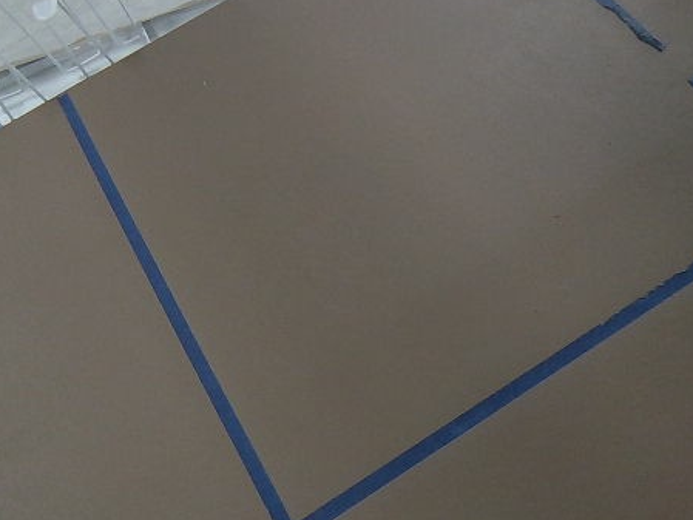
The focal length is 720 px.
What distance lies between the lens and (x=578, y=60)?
0.54 metres

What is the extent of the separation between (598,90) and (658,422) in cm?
24.0

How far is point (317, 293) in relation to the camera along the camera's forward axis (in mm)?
493

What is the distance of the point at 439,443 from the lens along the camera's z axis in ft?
1.46

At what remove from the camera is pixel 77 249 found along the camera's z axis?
21.02 inches

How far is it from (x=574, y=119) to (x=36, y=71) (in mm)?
518

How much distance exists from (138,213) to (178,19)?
0.28 metres

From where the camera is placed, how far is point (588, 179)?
1.633 ft

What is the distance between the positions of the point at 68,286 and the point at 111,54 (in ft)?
0.97

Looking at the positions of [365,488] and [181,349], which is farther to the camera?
[181,349]

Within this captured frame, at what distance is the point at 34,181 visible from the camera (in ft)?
1.85

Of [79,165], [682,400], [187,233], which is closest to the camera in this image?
[682,400]

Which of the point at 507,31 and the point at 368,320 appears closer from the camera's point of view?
the point at 368,320

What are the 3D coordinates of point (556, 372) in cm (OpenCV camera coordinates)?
(13.1, 7.0, 45.0)

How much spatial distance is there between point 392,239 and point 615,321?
154mm

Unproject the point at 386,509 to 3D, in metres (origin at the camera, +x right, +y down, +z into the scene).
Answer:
(0.024, 0.150, 0.433)

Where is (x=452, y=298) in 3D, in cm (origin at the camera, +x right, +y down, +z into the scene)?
(7.1, 2.6, 47.8)

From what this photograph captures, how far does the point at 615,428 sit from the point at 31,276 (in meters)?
0.41

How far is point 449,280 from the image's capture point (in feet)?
1.59

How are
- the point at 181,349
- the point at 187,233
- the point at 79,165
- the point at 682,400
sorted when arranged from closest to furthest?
the point at 682,400 → the point at 181,349 → the point at 187,233 → the point at 79,165

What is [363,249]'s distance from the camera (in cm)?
50.1

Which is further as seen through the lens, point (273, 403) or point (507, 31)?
point (507, 31)

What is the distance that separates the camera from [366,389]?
0.46 m
